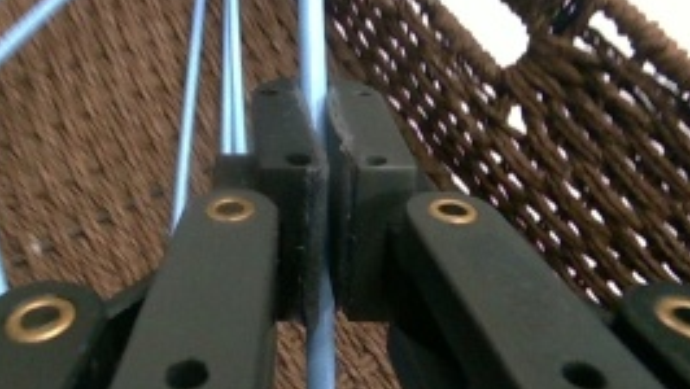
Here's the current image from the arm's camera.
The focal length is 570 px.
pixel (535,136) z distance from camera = 23.2 centimetres
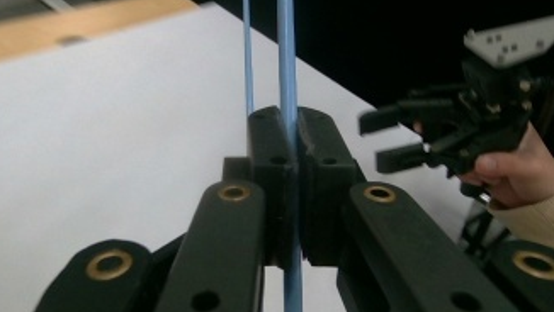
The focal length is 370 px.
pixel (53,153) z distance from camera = 33.0 centimetres
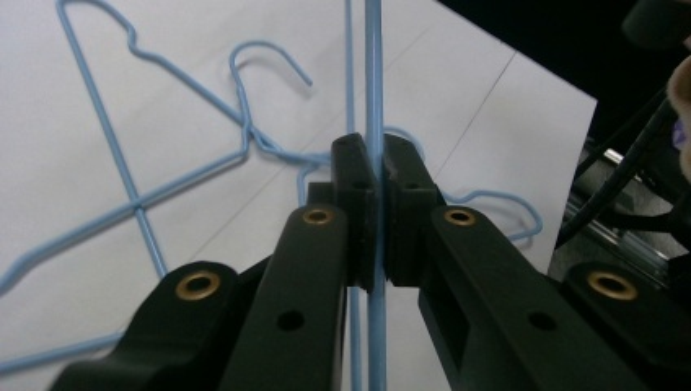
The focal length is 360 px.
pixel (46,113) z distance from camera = 21.9 centimetres
